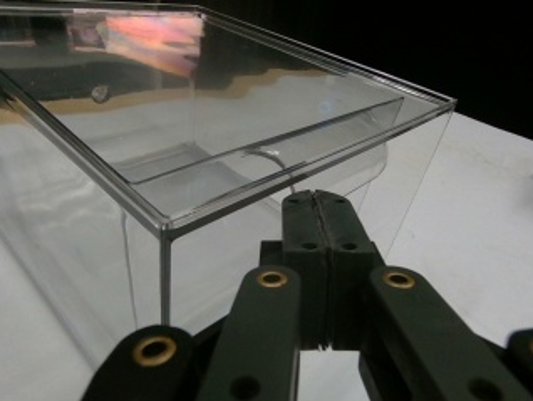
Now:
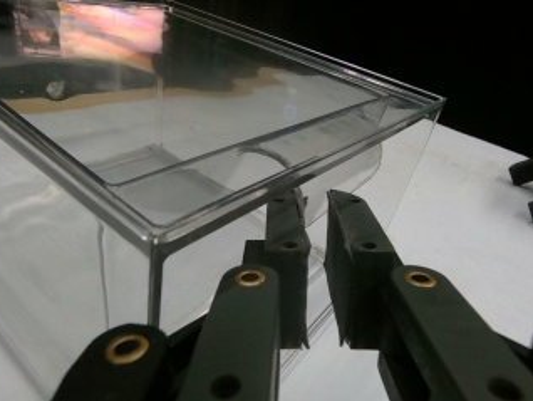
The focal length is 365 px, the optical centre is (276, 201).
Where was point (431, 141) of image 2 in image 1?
[464, 137]
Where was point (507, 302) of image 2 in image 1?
[527, 301]
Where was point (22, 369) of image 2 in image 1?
[71, 337]
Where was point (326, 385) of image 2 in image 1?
[336, 367]
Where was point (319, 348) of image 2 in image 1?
hidden
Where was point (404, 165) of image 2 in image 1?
[418, 164]
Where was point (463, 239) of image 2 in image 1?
[487, 236]
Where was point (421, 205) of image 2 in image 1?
[446, 202]
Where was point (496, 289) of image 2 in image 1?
[517, 287]
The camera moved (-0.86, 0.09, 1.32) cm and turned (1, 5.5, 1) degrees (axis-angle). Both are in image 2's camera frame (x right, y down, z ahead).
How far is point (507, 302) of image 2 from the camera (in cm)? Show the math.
Same point in image 1: (527, 301)
Lens distortion: small
With the camera's turn undone = (527, 301) rotated by (-1, -5.5, -1) degrees = (481, 298)
Shift in x = 481 − 507 = -26 px
Pixels from centre = 481 − 276 = 205 px
Depth = (focal length × move right − pixels from centre × move ahead) ÷ shift = (365 × (-0.86) − 205 × 1.32) ÷ (-26) = (-313.9 − 270.6) ÷ (-26) = -584.5 ÷ (-26) = 22.5 cm
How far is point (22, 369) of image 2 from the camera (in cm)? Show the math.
Same point in image 1: (71, 337)
Lens distortion: small
With the camera's turn undone = (71, 337) rotated by (-1, -5.5, -1) degrees = (23, 357)
Shift in y = 357 − 369 = -12 px
Pixels from centre = 357 − 201 = 156 px
Depth = (focal length × move down − pixels from centre × move ahead) ÷ shift = (365 × 0.09 − 156 × 1.32) ÷ (-12) = (32.85 − 205.92) ÷ (-12) = -173.07 ÷ (-12) = 14.4 cm
